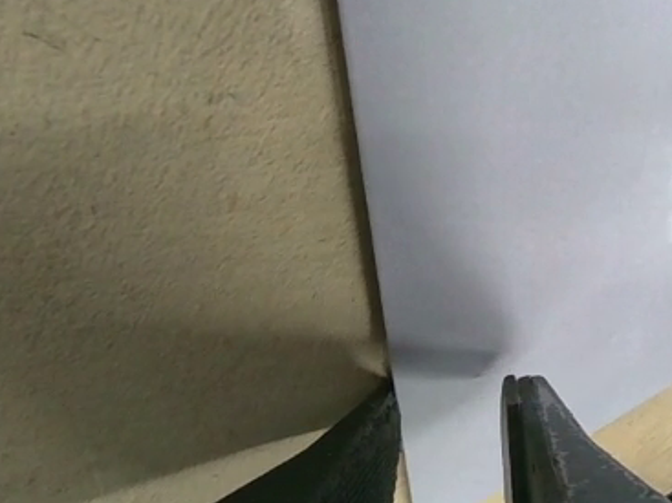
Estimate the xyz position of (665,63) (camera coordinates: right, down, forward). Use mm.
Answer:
(50, -29, 113)

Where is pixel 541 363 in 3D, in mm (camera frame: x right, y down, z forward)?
(46, 25, 171)

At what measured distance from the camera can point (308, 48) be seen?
0.281 ft

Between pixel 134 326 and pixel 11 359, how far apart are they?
0.014 m

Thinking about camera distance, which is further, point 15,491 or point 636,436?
point 636,436

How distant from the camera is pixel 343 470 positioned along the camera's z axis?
0.100 m

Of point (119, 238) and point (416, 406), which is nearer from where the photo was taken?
point (119, 238)

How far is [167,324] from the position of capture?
0.351 feet

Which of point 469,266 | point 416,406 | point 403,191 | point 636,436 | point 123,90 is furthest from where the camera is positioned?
point 636,436

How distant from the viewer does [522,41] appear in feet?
0.318

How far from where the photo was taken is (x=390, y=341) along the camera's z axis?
0.437ft

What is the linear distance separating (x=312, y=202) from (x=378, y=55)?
0.072 ft

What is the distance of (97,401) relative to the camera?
11.2 centimetres

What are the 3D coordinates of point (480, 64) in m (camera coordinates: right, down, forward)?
(0.018, -0.023, 0.097)

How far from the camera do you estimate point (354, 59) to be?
0.291 feet

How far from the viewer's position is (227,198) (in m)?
0.096

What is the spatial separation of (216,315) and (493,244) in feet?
0.149

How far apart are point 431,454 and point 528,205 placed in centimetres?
7.5

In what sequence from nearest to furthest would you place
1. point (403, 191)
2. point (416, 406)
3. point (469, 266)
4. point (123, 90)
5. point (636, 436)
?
1. point (123, 90)
2. point (403, 191)
3. point (469, 266)
4. point (416, 406)
5. point (636, 436)

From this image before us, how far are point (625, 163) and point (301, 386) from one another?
66 mm

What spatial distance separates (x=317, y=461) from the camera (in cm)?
10.3

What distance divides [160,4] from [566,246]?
0.087 meters
